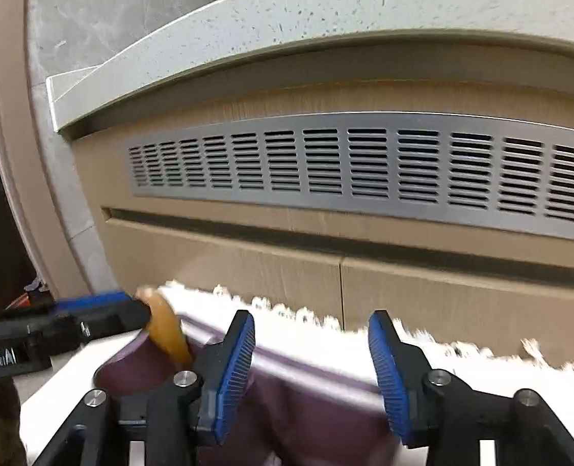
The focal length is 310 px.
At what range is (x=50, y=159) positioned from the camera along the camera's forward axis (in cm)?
43.4

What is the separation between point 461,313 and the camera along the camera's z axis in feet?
0.786

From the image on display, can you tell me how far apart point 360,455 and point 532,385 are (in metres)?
0.181

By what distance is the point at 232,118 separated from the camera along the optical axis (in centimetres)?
26.9

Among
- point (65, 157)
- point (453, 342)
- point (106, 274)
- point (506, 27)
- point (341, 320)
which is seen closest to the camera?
point (506, 27)

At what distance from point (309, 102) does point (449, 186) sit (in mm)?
122

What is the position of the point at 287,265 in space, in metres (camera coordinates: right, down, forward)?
(0.000, 0.033, 0.319)

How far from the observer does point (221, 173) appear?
305 mm

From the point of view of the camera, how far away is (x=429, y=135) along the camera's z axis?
192mm

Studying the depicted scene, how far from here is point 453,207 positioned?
0.671 ft

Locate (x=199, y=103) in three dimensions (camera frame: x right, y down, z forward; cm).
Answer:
(-8.7, -12.6, 28.0)

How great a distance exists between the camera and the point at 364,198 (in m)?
0.239

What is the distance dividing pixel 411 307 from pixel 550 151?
18.0 cm

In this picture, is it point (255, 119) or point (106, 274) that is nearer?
point (255, 119)

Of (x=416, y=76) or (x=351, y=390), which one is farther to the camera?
(x=416, y=76)

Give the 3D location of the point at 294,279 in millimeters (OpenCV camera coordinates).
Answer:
(8, 48, 323)

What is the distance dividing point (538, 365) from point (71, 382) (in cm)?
50.9

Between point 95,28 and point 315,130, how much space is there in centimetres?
56.1

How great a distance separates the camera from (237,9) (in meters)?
0.192

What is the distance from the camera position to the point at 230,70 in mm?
247

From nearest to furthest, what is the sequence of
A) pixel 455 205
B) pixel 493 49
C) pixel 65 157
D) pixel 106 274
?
pixel 493 49
pixel 455 205
pixel 65 157
pixel 106 274

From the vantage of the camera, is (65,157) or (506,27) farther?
(65,157)

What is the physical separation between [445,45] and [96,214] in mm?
587
